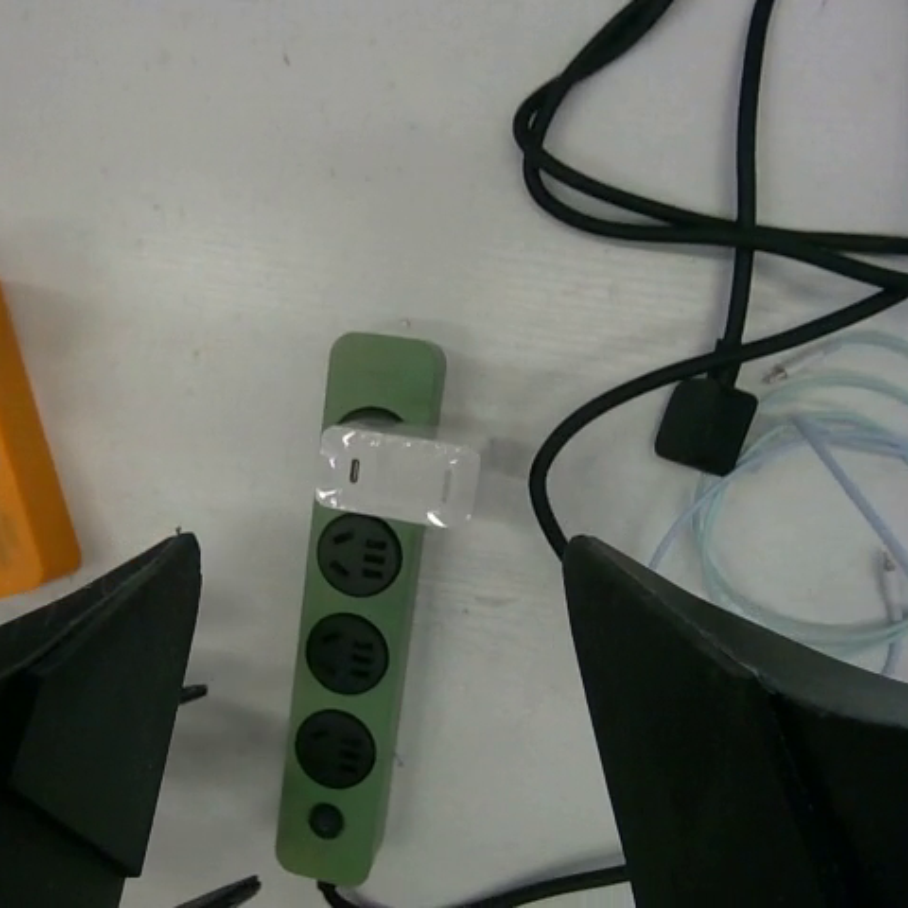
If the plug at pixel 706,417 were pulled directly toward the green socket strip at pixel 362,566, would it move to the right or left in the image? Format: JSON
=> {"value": "left"}
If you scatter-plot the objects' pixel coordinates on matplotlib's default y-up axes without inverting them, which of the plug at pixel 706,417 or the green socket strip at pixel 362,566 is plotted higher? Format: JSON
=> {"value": "the green socket strip"}
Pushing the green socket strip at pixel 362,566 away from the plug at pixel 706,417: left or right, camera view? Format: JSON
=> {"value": "left"}
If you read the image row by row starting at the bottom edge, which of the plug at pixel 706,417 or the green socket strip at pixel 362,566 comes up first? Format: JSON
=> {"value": "the green socket strip"}
